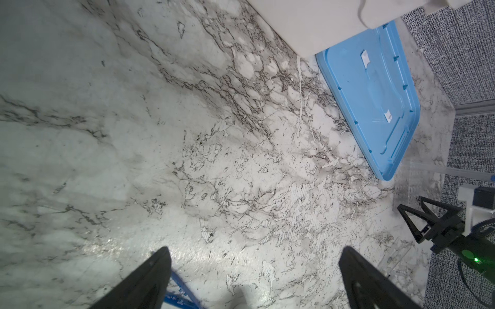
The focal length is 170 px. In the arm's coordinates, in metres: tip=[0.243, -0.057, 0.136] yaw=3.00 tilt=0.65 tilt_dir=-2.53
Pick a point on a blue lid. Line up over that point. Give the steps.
Blue lid: at (363, 66)
Spot straight below the gripper: (198, 200)
Offset right in the picture: about 0.323 m
Offset up in the picture: about 0.218 m
Picture right, in the arm's axes = (cos(yaw), sin(yaw)) = (cos(3.00), sin(3.00)) = (-0.990, 0.141)
Picture up, in the arm's axes = (-sin(yaw), cos(yaw)) = (-0.141, -0.990)
Move = offset right * picture right + offset up * picture up = 0.323 * (-0.990, 0.141) + 0.218 * (-0.141, -0.990) = (-0.351, -0.170) m
Target = tip + move = (0.243, -0.057) + (-0.351, -0.170) = (-0.108, -0.227) m
Distance to move = sqrt((-0.351)^2 + (-0.170)^2) = 0.390 m
Lined up before the move (within 0.02 m)? 0.390 >= 0.02, so no
